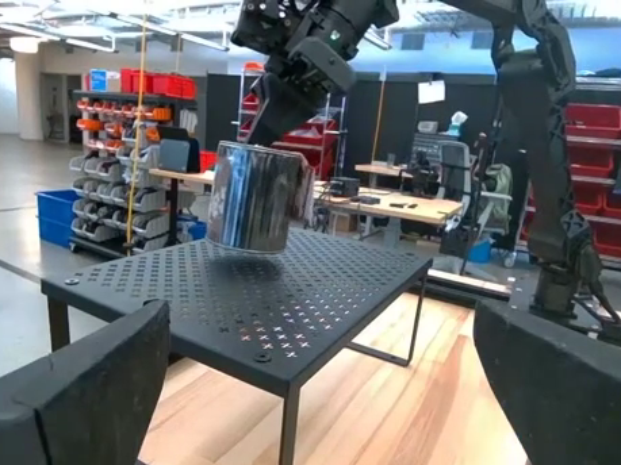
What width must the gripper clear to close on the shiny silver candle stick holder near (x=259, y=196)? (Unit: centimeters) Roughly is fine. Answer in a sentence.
Width-wise, the shiny silver candle stick holder near (x=259, y=196) comes in at 9 centimeters.
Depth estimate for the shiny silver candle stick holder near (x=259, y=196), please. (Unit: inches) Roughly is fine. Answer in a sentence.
The estimated depth of the shiny silver candle stick holder near (x=259, y=196) from the camera is 15 inches.
